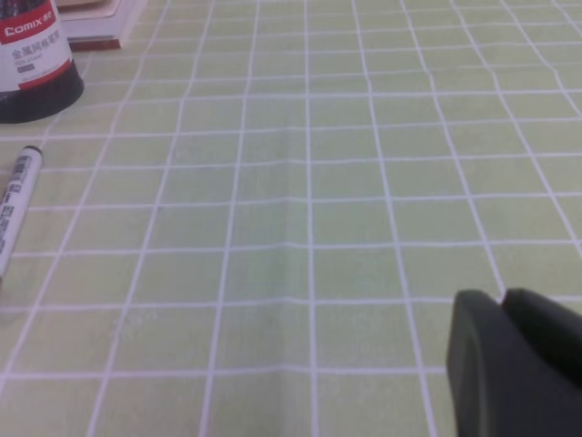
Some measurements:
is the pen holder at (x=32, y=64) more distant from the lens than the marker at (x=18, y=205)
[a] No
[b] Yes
[b] Yes
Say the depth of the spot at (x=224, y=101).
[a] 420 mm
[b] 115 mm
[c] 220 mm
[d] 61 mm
[a] 420 mm
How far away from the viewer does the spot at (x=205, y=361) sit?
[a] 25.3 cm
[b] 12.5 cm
[a] 25.3 cm
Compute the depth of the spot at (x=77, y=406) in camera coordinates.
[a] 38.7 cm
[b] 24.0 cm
[b] 24.0 cm
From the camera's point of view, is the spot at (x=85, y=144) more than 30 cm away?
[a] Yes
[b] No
[a] Yes
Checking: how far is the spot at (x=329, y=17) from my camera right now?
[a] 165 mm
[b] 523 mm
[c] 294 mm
[b] 523 mm
